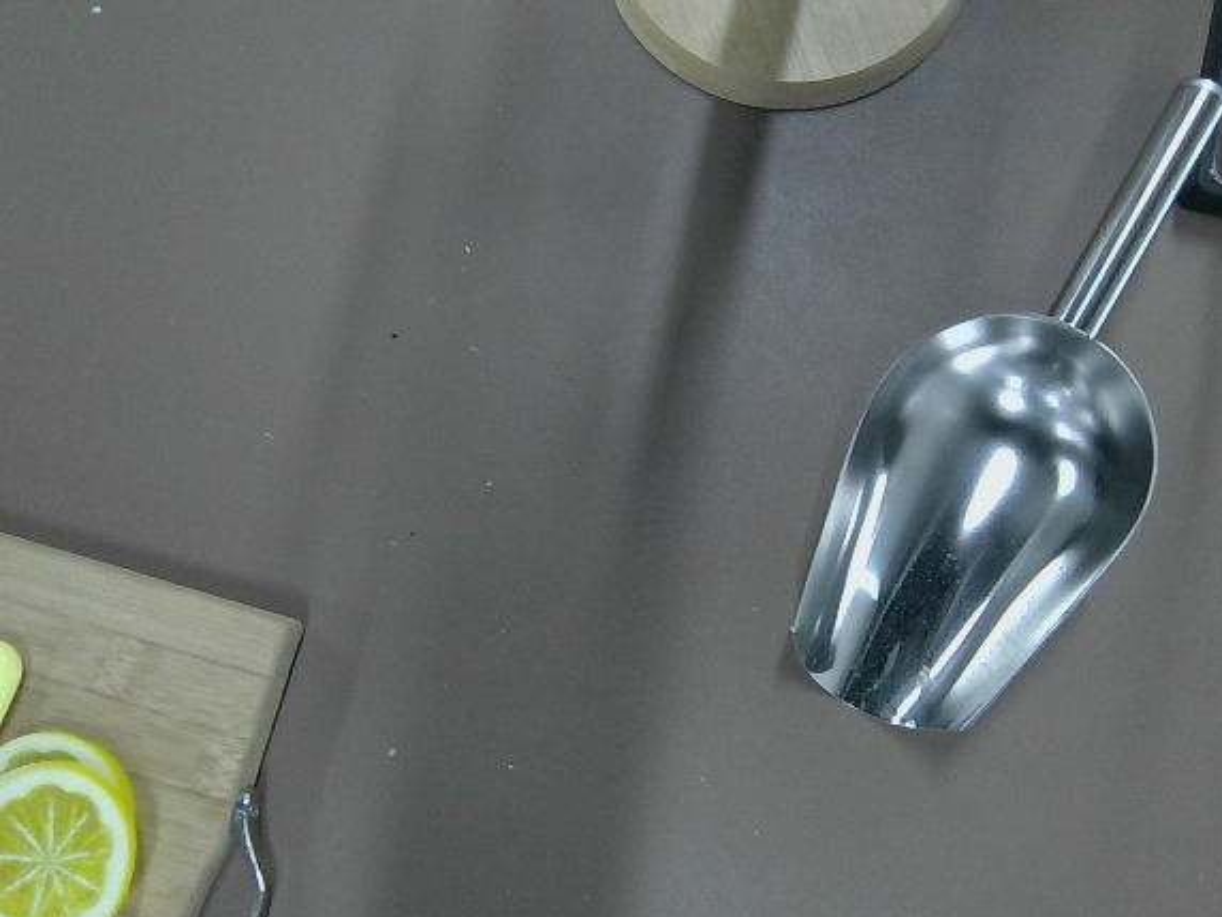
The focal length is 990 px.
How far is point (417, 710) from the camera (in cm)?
36.2
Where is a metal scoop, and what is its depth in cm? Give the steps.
Location: (994, 486)
Opposite edges: (940, 333), (1151, 474)
Apparent span = sqrt((1151 - 940)^2 + (474 - 333)^2) = 254 px
Actual span: about 8.4 cm
Depth = focal length * actual span / apparent span = 990 * 8.4 / 254 = 32.7 cm
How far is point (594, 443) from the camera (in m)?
0.374
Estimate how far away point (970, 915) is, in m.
0.352
